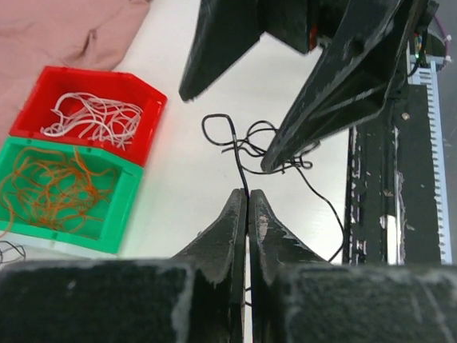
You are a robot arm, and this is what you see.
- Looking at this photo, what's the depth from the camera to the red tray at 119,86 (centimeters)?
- 51.4 cm
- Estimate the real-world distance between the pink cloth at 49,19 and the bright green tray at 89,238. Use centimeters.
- 45.2 cm
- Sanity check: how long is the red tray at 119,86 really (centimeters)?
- 18.2 cm
